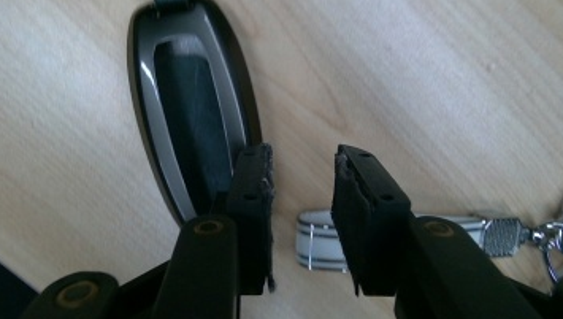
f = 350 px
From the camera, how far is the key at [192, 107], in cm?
11.2 cm.
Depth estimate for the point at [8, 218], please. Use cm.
13.2 cm.
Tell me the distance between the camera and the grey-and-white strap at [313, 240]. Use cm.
12.2 cm.
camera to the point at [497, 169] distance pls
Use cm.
14.1 cm.
